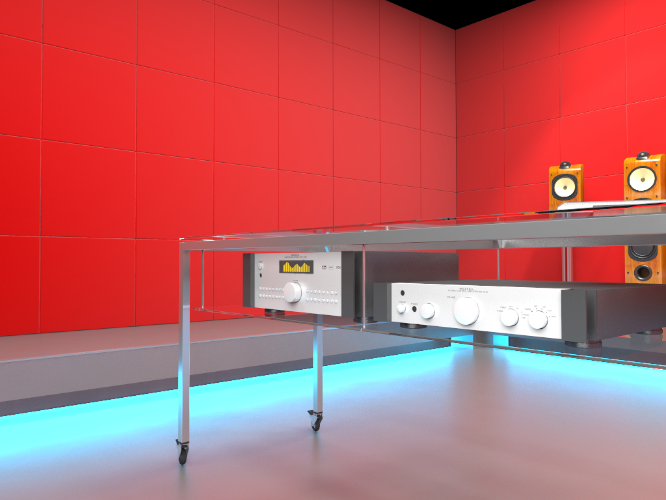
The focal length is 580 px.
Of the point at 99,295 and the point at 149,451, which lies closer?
the point at 149,451

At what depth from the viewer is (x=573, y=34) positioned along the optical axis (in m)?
4.47

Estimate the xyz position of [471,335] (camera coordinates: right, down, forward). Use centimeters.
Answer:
(25, 16, 105)

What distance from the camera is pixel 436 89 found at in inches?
201

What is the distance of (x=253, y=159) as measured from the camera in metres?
3.84

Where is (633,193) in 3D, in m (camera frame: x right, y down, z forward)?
(1.87, -0.35, 3.58)

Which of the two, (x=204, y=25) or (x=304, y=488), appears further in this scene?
(x=204, y=25)

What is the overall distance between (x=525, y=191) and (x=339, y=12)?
2.06 m

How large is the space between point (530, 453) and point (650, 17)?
354 cm

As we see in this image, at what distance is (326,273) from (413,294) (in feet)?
0.85

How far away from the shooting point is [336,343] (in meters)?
3.22

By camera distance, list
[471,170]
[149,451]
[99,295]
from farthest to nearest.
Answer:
1. [471,170]
2. [99,295]
3. [149,451]

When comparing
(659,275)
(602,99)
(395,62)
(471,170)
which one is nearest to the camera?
(659,275)

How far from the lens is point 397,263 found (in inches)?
51.4

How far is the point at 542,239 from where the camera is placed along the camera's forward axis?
1424 millimetres

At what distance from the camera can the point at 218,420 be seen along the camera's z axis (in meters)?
2.24

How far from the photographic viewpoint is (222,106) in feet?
12.1

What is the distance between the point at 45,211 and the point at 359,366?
191 cm

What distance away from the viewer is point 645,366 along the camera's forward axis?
2.49 ft

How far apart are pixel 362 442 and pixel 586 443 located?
2.50 feet

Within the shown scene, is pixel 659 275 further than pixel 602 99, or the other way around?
pixel 602 99

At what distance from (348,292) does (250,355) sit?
5.72 feet

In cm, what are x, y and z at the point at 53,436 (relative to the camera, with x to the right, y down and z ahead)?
(-99, 66, 204)
